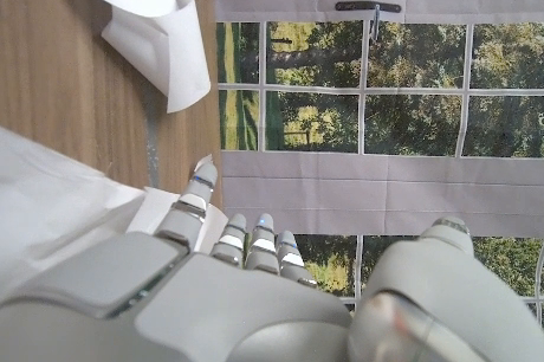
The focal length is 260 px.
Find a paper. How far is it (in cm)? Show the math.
Location: (156, 40)
Edges: (124, 56), (201, 41)
Apparent size = √((201 - 124)² + (56 - 41)²) = 78 px
Actual size ≈ 6.6 cm
Depth = focal length · actual size / apparent size = 260 · 6.6 / 78 = 22.0 cm
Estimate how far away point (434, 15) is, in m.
0.50
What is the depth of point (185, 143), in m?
0.34
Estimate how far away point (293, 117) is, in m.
0.52
